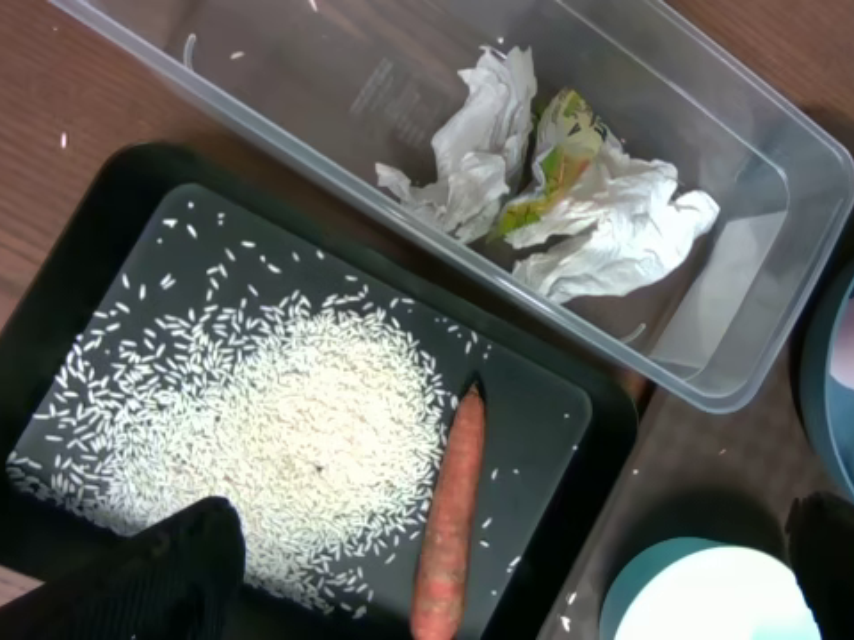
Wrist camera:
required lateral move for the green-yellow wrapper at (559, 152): Right.
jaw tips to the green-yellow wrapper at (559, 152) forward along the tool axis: 20 cm.
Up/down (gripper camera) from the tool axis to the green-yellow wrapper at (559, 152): Up.
